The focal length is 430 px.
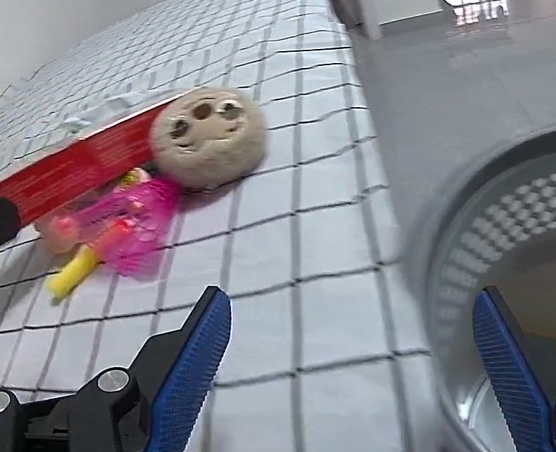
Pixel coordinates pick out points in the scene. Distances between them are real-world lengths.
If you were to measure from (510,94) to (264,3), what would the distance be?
122.4cm

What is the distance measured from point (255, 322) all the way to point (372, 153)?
0.114m

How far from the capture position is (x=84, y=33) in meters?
1.392

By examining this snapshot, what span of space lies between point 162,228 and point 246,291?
0.277ft

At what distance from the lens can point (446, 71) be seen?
5.530 ft

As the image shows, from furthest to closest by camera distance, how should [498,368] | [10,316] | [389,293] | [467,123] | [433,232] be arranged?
[467,123]
[10,316]
[433,232]
[389,293]
[498,368]

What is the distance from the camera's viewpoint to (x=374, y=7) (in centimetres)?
205.4

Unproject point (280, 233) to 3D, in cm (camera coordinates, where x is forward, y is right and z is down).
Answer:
(22.3, 0.1, 0.4)

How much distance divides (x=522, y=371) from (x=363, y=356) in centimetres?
8.6

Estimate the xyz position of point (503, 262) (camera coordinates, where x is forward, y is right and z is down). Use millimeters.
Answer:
(285, 164, 29)

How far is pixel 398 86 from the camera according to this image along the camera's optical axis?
171.6cm

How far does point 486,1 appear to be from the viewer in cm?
213.7

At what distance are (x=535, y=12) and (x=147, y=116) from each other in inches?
95.59

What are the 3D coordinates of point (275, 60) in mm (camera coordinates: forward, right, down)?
(390, -6, -156)

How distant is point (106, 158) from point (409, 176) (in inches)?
45.60

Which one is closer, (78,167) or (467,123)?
(78,167)

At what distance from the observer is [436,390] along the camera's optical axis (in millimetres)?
142

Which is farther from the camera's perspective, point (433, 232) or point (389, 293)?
point (433, 232)

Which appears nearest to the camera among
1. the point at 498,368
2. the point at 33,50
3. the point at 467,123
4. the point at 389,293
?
the point at 498,368

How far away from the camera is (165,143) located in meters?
0.256

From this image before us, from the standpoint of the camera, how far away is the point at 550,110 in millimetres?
1278

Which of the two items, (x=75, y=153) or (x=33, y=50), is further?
(x=33, y=50)

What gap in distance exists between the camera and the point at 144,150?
28.9 centimetres
